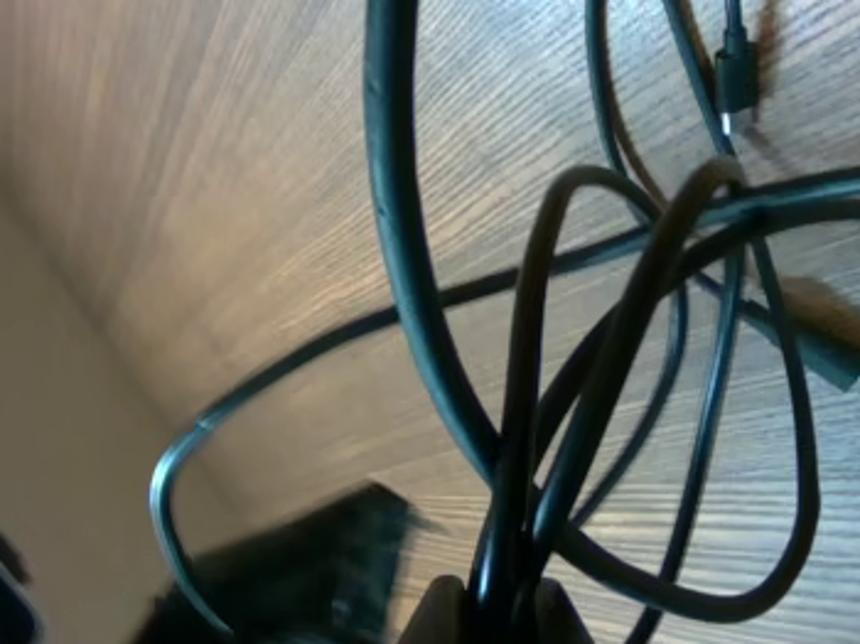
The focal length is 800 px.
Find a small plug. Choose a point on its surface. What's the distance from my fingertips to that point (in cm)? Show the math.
Where the fingertips would meet: at (499, 615), depth ≈ 9.5 cm
Small plug: at (740, 55), depth ≈ 19.5 cm
Ahead = object depth - fingertip depth = 19.5 - 9.5 = 10.0 cm
Right of the fingertips ≈ 5.9 cm
Down from the fingertips ≈ -10.1 cm
Straight-line distance = √(ahead² + right² + down²) = √(10.0² + 5.9² + (-10.1)²) = 15.4 cm
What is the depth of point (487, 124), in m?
0.271
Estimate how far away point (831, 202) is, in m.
0.201
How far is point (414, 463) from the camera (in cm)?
45.9
